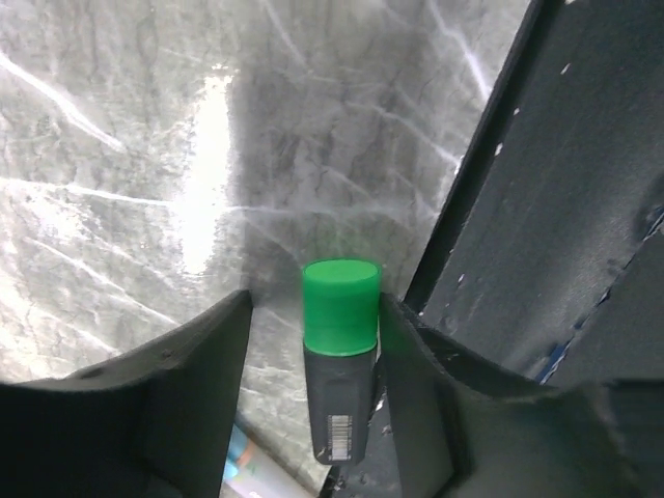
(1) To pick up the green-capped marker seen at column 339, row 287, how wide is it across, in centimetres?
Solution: 2.5 centimetres
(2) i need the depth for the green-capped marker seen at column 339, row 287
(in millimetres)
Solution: 130 millimetres
